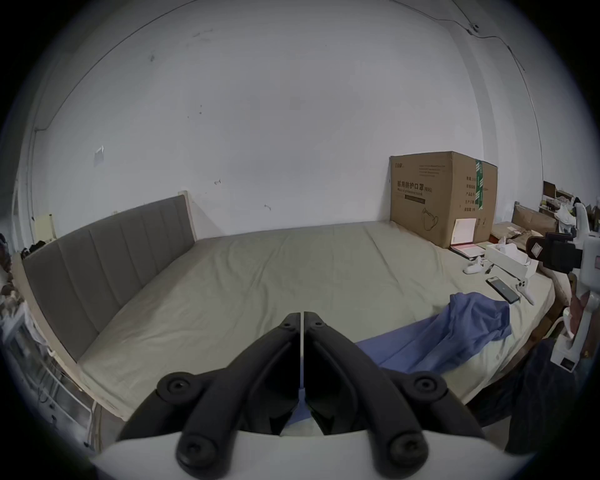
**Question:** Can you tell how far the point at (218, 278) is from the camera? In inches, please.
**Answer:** 26.0 in

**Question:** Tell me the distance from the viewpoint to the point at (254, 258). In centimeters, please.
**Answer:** 81.8 cm

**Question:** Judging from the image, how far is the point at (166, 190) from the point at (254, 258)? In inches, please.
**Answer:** 38.2 in

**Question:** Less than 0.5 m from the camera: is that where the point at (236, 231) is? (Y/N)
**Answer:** N

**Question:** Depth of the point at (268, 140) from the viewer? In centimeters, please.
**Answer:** 104.3 cm

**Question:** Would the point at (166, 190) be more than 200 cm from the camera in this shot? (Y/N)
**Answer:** N

